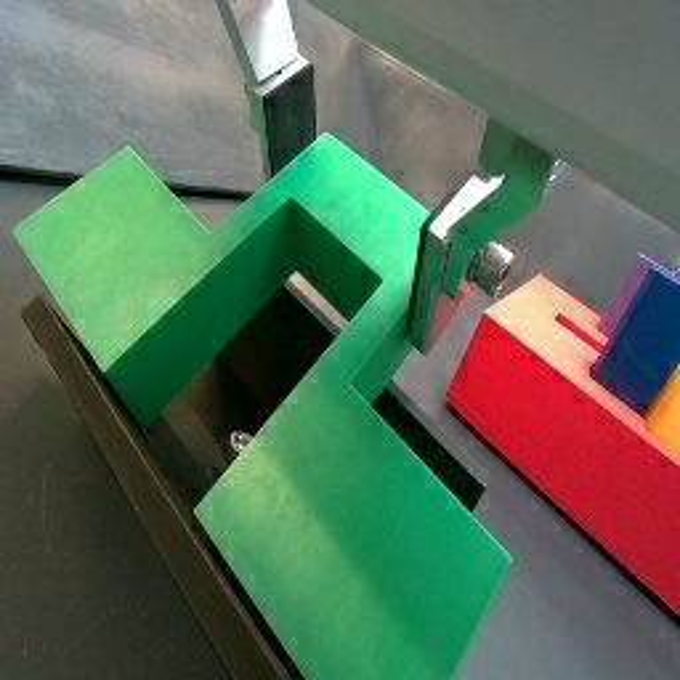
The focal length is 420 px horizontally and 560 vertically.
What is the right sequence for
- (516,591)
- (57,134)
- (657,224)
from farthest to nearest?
1. (657,224)
2. (57,134)
3. (516,591)

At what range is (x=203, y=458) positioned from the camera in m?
0.147

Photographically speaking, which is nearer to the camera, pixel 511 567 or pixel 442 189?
pixel 511 567

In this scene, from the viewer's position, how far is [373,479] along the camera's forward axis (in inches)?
4.08

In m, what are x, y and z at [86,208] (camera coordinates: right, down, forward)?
(-0.086, -0.034, 0.144)

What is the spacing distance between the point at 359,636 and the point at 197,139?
32.1cm

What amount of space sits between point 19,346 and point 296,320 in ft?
0.346

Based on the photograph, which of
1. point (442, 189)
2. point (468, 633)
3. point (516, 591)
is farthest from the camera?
point (442, 189)

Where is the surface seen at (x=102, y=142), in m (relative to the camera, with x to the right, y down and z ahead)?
(-0.152, -0.097, 0.270)

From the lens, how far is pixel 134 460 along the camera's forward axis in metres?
0.096

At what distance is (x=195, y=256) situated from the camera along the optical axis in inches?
5.31

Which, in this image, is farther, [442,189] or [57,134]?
[442,189]

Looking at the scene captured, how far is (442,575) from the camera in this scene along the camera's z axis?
0.095 metres

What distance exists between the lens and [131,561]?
0.120 m

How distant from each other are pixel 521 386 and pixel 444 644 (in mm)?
174

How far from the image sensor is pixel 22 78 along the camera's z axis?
0.239 m

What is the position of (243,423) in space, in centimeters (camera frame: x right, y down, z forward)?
(-3.6, 2.6, 16.7)

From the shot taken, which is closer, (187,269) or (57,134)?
(187,269)

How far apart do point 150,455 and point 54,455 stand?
4.5cm

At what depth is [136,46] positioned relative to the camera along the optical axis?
0.304 meters

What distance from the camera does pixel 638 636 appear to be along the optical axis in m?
0.193

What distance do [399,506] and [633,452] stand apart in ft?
0.586

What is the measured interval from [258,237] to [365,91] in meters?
0.518
